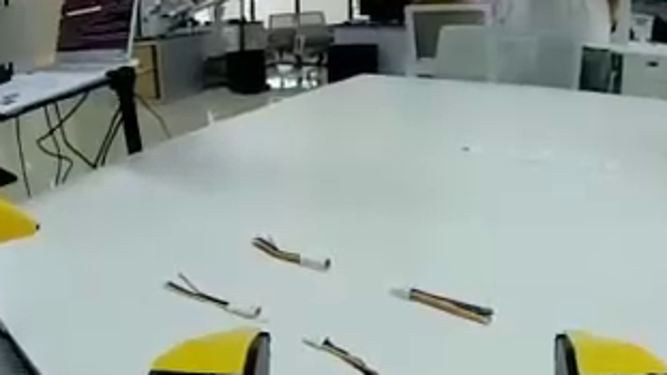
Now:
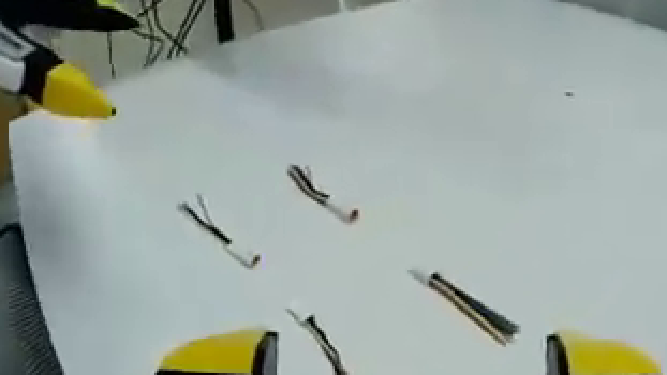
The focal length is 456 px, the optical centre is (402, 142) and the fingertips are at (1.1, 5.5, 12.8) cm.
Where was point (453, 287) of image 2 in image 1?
[431, 295]
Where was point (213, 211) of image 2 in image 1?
[198, 282]
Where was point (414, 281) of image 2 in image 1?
[397, 298]
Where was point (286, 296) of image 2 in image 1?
[296, 331]
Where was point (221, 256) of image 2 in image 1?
[223, 314]
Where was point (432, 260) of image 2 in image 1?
[404, 279]
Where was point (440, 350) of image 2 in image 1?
[440, 339]
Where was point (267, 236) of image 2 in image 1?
[257, 292]
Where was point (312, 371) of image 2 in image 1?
out of view
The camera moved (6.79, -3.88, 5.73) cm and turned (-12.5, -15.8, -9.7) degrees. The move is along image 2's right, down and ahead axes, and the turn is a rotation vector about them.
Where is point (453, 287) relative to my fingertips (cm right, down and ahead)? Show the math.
Same point in image 1: (431, 295)
Lens distortion: small
With the camera's turn undone = (431, 295) rotated by (12.5, 15.8, 9.7) degrees = (539, 208)
Disparity in x = 539 - 453 = 86 px
Pixels from centre = 539 - 402 = 137 px
Depth = (focal length * move right - pixels from centre * move ahead) / disparity = (456 * 6.79 - 137 * 5.73) / 86 = (3096.24 - 785.01) / 86 = 2311.23 / 86 = 26.9 cm
Right of the camera: about 3.1 cm
Down from the camera: about 8.9 cm
Offset = (right, down, depth) - fingertips = (3.1, 8.9, 26.9) - (1.1, 5.5, 12.8) = (2.0, 3.4, 14.1) cm
If I closed now, would that point be between the fingertips? no
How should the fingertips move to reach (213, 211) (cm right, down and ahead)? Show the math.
Same point in image 1: (198, 282)
Lens distortion: too large to triangulate
Estimated depth: about 33.3 cm
Right of the camera: about -14.9 cm
Down from the camera: about 5.4 cm
Offset = (right, down, depth) - fingertips = (-14.9, 5.4, 33.3) - (1.1, 5.5, 12.8) = (-16.0, -0.1, 20.5) cm
If I closed now, would that point be between the fingertips? no
